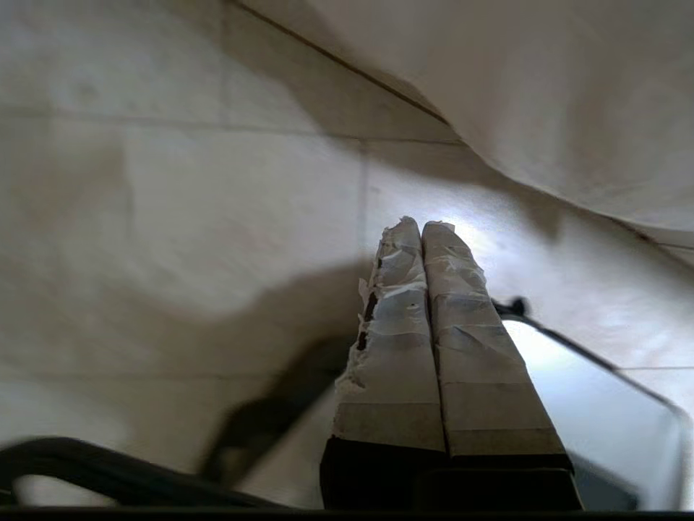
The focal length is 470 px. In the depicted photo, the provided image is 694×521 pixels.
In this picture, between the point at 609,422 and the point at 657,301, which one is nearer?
the point at 609,422

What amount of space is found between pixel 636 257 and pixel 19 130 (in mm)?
875

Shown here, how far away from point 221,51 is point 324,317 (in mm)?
375

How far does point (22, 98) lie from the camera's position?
608 mm

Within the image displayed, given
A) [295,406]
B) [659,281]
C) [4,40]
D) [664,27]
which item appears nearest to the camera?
[664,27]

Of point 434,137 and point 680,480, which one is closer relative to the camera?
point 680,480

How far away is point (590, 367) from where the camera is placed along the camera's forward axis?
0.445 meters

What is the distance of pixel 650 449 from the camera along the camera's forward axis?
461 millimetres

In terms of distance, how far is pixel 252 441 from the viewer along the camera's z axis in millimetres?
455

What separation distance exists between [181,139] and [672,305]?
782 mm

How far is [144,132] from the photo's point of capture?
2.042ft

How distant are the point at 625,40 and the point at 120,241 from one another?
1.971ft

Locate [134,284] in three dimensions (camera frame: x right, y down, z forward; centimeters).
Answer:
(-27.7, 3.1, 63.8)

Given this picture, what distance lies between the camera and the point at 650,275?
703mm

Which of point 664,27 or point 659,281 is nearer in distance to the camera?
point 664,27

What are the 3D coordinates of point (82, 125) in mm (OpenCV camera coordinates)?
(-331, -170, 616)

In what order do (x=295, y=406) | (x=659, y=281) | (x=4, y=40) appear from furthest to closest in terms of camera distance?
(x=659, y=281), (x=4, y=40), (x=295, y=406)

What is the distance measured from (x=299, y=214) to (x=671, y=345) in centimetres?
64.4

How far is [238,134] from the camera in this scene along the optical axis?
2.071 feet

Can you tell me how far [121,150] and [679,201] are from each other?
0.612 m

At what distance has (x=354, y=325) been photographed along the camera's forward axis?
2.229ft

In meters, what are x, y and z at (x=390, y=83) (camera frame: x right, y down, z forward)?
(0.055, -0.219, 0.581)

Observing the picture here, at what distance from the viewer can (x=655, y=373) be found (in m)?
0.748
